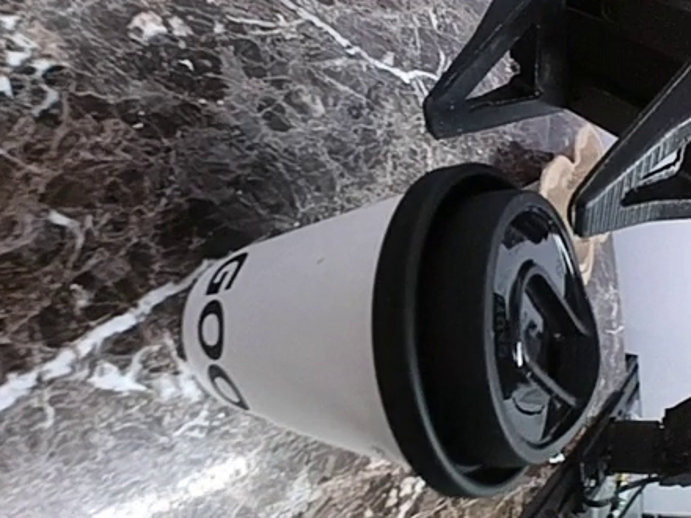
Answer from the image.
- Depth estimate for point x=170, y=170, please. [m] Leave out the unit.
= 0.192
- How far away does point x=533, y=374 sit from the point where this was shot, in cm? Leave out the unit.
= 12.2
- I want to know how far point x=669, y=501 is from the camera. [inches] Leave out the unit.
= 26.9
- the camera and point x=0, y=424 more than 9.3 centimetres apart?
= yep
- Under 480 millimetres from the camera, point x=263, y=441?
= yep
